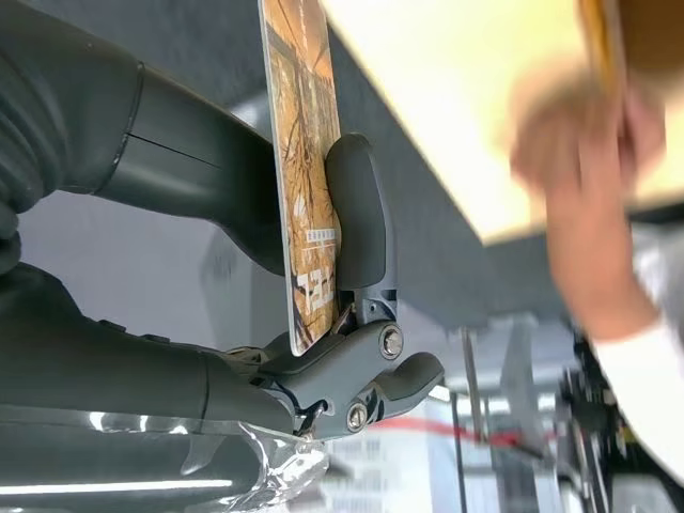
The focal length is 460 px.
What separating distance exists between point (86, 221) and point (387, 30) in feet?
7.139

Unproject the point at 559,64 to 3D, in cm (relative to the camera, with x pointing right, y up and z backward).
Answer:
(14.9, 13.2, -31.5)

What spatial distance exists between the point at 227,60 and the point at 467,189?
1034mm

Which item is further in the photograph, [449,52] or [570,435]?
[570,435]

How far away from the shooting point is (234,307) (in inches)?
44.94

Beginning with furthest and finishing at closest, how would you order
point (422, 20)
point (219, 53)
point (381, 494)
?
1. point (381, 494)
2. point (219, 53)
3. point (422, 20)

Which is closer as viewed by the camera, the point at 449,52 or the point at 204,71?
the point at 449,52

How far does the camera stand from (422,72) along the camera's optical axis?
1.056 ft

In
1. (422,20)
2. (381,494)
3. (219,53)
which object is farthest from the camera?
(381,494)

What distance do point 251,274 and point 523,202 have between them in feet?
2.659

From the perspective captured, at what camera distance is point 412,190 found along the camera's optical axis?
5.885 feet

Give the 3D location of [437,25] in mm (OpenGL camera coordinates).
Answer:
(60, 145, -289)

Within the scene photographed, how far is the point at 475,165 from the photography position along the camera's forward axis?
0.417 m

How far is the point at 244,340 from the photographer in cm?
107.8

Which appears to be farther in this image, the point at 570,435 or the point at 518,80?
the point at 570,435

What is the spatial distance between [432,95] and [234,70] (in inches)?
43.17

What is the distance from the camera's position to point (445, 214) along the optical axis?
1.959 meters

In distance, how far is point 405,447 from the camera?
443.0cm

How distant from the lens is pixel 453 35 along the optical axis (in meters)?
0.296

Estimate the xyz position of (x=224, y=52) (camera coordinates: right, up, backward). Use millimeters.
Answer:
(-314, 547, -1237)

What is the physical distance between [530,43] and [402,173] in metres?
1.409

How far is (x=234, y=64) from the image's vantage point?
1.277m
